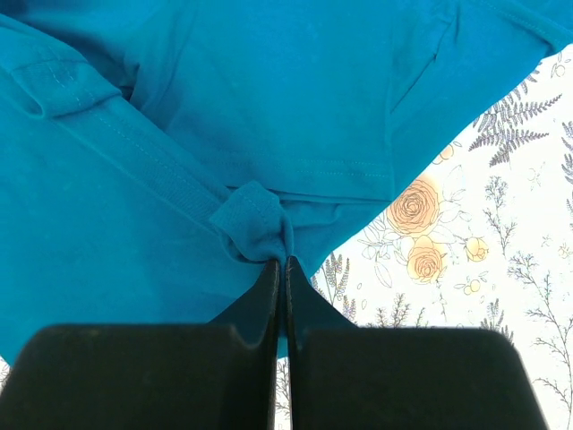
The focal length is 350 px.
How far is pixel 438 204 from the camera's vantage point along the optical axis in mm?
239

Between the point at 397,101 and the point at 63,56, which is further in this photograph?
the point at 397,101

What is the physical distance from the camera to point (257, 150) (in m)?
0.20

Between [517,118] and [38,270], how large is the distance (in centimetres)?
31.1

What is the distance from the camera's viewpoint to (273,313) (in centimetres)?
8.6

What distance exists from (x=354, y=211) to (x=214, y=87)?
0.11 m

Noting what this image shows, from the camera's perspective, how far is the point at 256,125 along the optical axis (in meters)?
0.20

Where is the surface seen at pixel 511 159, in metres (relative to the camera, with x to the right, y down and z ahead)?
(0.156, -0.041, 0.242)

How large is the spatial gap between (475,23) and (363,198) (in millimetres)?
135

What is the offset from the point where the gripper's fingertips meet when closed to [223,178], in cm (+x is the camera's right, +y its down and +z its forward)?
(-3.4, -4.1, 4.5)

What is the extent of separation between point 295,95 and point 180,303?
136mm

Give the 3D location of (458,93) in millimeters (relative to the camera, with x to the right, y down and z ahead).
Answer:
(110, -80, 223)

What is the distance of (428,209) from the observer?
0.24 meters

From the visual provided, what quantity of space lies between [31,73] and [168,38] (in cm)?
7.5

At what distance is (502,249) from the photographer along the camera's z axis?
0.815ft

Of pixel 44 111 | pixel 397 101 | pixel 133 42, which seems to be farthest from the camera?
pixel 397 101

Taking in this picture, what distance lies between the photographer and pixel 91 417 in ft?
0.10

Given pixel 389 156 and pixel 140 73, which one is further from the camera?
pixel 389 156

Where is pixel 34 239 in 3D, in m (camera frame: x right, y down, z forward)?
(-0.132, 0.011, 0.183)

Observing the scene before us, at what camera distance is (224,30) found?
0.20 metres

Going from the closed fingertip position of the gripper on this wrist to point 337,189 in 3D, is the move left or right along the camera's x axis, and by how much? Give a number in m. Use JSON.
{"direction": "right", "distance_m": 0.032}

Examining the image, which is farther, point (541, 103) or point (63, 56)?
point (541, 103)

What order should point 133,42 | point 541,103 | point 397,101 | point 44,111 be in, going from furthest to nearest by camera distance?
point 541,103, point 397,101, point 133,42, point 44,111

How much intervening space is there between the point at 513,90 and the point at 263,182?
184 millimetres

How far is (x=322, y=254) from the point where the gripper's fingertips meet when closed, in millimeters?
81

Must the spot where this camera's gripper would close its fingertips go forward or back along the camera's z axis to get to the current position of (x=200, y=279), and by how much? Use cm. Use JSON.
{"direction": "forward", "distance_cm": 3.4}

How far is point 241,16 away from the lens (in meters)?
0.20
